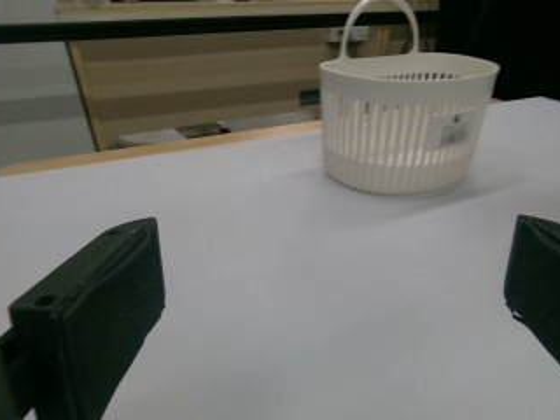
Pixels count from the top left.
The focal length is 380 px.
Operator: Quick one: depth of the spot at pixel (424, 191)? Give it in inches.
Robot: It's about 13.0in away.
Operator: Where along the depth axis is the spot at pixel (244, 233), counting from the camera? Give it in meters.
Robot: 0.286m or so.
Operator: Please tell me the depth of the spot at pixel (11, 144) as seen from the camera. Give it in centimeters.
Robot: It's about 125.0cm away.
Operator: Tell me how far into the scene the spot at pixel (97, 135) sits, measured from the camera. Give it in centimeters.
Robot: Around 136.1cm.
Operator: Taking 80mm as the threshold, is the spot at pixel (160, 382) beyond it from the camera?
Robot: yes
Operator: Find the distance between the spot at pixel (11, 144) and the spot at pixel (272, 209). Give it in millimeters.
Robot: Best guess: 1287mm.
